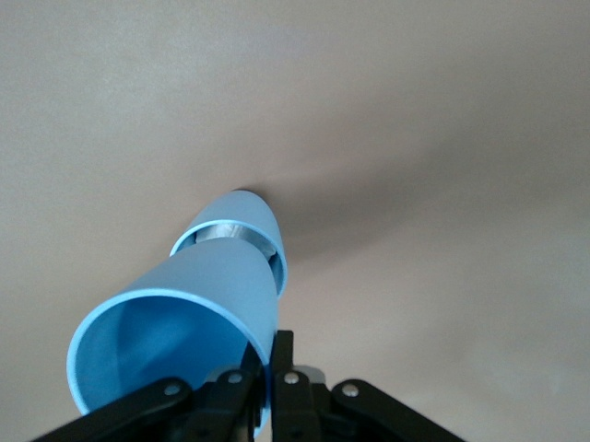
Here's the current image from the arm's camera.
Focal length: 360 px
What's the depth of the held cup near (184,322) in this frame? Report lengths in mm.
About 203 millimeters

Between the spot at (158,328) and the spot at (104,119), which is nearer the lens?
The spot at (158,328)

How much farther away does the spot at (199,35) sit than the spot at (154,353)? Report lengths in mm.
About 98 millimeters

Find which of the spot at (448,400) and the spot at (30,209) lies farther from the camera.
The spot at (448,400)

How far from the camera would you say the spot at (289,250) is? Report lengths in mm.
About 348 millimeters

